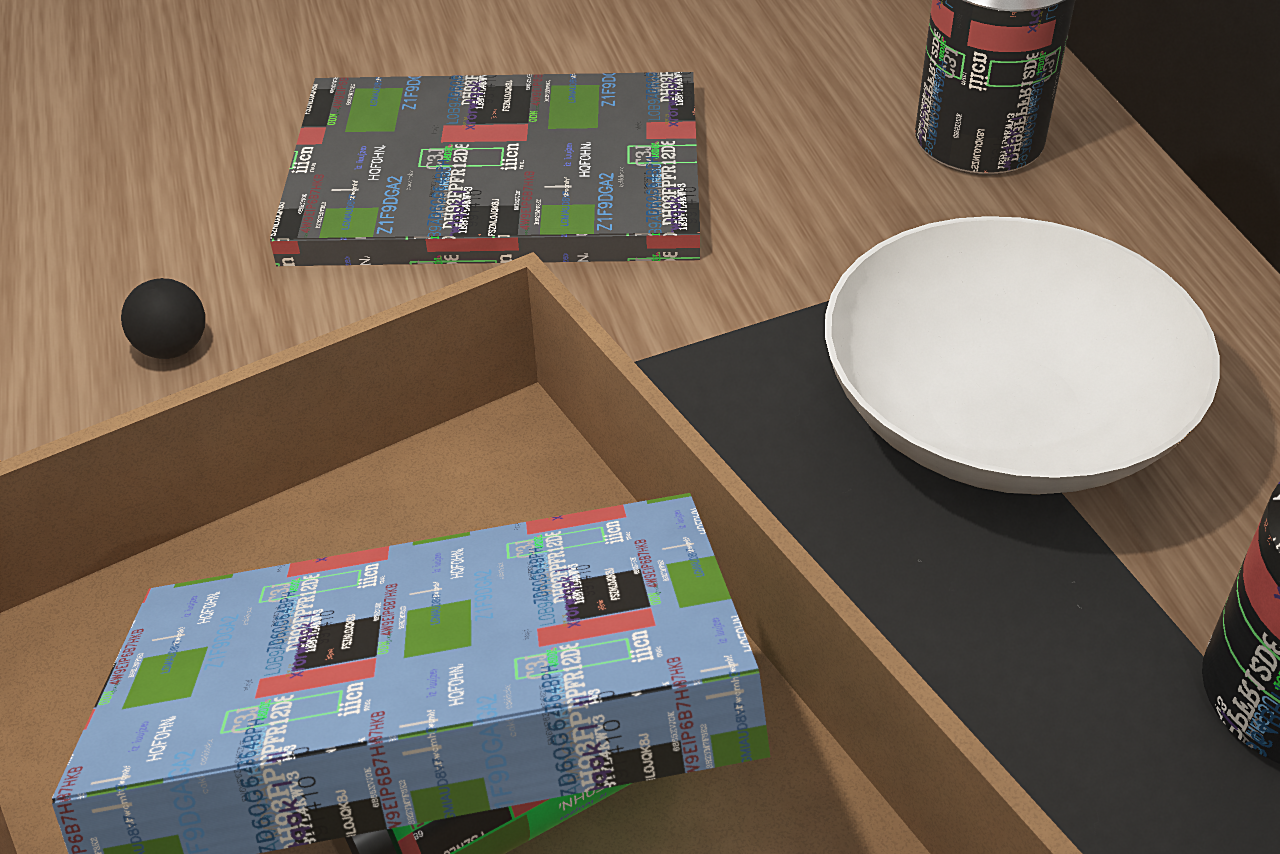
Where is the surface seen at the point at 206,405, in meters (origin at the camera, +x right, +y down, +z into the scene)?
(-0.181, -0.009, 0.621)

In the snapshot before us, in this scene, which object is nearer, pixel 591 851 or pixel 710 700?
pixel 710 700

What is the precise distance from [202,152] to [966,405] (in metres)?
0.47

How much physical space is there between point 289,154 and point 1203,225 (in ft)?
1.69

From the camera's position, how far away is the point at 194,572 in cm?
64.4

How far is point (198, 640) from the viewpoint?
49.9 centimetres

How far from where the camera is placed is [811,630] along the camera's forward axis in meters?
0.56

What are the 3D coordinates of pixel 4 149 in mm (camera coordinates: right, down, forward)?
(-374, -163, 876)

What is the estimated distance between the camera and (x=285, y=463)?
666mm

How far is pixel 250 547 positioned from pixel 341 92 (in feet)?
1.11

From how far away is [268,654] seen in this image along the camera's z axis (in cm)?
48.2

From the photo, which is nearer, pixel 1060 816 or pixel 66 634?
pixel 1060 816

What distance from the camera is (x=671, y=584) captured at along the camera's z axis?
1.599ft

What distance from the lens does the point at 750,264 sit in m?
0.79

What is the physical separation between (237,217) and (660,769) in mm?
502

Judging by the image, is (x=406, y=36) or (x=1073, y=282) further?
(x=406, y=36)

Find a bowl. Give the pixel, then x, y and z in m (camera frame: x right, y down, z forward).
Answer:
(1020, 353), at (0.186, -0.036, 0.728)

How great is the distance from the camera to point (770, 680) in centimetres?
59.8
